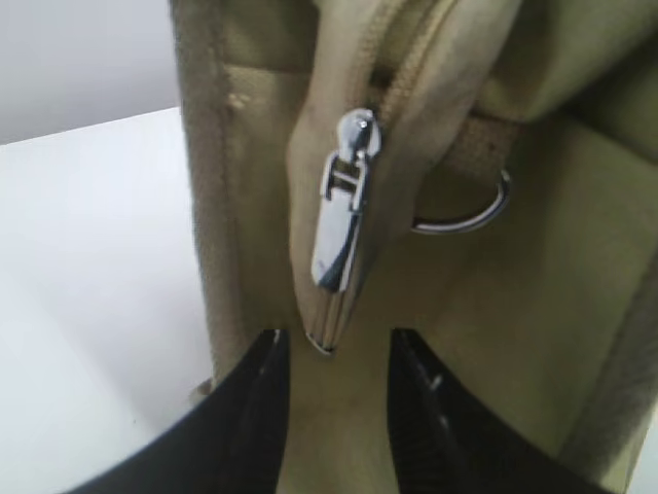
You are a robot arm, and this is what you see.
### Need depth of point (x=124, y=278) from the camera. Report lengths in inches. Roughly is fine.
10 inches

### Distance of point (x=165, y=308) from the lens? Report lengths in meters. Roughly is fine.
0.24 meters

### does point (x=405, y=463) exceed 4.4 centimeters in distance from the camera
yes

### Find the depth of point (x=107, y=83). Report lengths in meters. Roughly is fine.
0.43 meters

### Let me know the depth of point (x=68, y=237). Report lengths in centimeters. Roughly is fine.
27 centimeters

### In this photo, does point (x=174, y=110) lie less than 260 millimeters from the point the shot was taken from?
no

